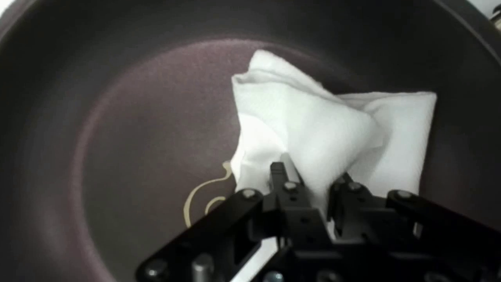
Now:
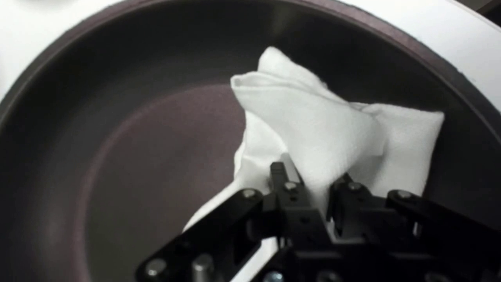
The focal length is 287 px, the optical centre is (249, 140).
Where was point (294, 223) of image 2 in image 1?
on the gripper
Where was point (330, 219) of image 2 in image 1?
on the gripper
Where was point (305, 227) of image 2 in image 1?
on the gripper
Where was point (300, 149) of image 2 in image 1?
moved
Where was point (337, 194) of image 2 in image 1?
on the gripper
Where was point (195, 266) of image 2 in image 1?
on the gripper
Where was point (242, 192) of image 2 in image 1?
on the gripper
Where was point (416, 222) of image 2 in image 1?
on the gripper
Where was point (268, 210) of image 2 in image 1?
on the gripper
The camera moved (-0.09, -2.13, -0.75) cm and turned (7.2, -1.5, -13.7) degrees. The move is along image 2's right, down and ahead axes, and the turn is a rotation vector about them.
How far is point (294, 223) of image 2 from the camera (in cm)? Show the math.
Same point in image 1: it moves with the camera, so can't triangulate
Depth by eye ≈ 9.7 cm
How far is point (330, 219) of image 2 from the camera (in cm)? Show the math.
Same point in image 1: it moves with the camera, so can't triangulate
Depth by eye ≈ 13.6 cm
